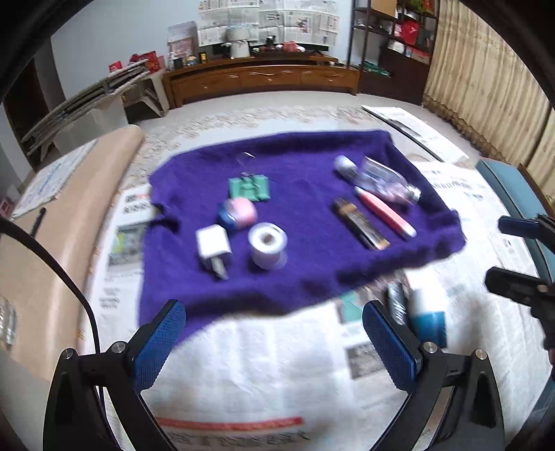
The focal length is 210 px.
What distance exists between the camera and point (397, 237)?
8.36 inches

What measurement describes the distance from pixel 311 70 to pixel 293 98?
1.266ft

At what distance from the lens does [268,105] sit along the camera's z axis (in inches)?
56.36

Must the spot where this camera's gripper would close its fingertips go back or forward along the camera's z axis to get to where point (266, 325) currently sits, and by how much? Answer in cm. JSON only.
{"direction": "forward", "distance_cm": 3.9}

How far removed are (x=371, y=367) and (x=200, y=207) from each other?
243 mm

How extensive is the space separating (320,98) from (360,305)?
6.372 feet

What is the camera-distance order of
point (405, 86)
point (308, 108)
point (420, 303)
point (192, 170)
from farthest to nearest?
point (405, 86)
point (308, 108)
point (192, 170)
point (420, 303)

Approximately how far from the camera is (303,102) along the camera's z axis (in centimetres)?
147.4

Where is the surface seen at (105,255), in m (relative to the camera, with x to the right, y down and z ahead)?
(-0.214, 0.018, 0.209)

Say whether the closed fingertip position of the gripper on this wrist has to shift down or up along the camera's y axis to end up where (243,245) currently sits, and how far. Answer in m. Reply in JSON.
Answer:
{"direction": "up", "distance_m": 0.031}

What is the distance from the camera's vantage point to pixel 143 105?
4.654 ft

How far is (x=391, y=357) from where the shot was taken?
7.2 centimetres

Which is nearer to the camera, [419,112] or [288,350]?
[288,350]

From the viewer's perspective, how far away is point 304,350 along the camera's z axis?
0.515 feet

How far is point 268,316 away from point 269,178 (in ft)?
0.56

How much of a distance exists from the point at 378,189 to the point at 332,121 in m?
0.23

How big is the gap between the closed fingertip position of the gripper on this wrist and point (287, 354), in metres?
0.06

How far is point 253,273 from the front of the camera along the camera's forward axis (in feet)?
0.63

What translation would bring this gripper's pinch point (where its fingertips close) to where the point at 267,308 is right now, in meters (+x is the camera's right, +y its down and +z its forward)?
(-0.005, 0.019, 0.034)

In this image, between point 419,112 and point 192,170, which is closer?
point 192,170

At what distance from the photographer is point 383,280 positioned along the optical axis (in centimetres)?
18.9

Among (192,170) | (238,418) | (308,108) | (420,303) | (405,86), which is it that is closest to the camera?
(238,418)

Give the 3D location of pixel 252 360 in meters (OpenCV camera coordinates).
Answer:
(-0.017, 0.096, 0.153)

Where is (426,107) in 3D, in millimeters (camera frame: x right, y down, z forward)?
(1937, -1706, 1769)

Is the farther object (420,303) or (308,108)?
(308,108)

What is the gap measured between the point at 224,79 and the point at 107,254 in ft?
6.27

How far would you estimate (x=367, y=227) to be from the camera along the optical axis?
0.684ft
